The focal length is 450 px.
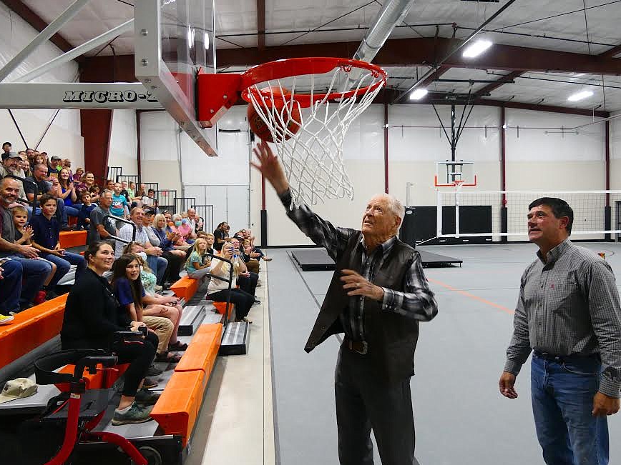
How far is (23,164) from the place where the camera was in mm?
7681

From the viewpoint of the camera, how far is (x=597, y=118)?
67.2ft

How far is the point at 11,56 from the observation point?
9.41 metres

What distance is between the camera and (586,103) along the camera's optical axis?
1935 centimetres

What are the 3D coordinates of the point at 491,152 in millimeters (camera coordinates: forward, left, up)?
(20301, -8314, 3686)

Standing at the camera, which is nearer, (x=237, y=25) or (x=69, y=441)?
(x=69, y=441)

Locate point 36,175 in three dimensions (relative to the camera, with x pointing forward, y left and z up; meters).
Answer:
(7.45, 4.48, 0.94)

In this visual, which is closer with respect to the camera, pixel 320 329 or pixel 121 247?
pixel 320 329

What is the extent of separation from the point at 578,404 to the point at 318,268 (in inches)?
415

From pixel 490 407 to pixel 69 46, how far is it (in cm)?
1296

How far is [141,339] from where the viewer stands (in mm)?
3806

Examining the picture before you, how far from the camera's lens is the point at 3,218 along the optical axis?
5243 millimetres

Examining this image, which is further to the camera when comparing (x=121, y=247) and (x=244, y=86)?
(x=121, y=247)

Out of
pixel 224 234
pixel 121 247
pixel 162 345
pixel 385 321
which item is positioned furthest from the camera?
pixel 224 234

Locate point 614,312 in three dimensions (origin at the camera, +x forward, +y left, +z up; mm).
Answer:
(2056, -1426, -375)

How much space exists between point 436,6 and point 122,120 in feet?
38.9

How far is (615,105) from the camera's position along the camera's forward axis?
19.1 metres

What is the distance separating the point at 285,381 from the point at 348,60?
3131 mm

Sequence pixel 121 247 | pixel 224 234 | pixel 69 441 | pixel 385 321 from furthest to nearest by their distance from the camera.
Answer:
1. pixel 224 234
2. pixel 121 247
3. pixel 69 441
4. pixel 385 321

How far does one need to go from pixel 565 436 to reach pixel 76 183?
967 centimetres

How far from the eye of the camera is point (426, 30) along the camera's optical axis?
42.2 ft

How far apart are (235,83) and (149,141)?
56.6 feet

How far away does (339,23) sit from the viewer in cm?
1178
